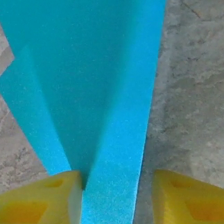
**How far does the hand have to reach forward to get level with the paper at (87,21) (metres)? Just the number.**
0.035

**Compute the lateral displacement of the paper at (87,21) from the center of the fingertips. Report lengths in metres.**
left by 0.011

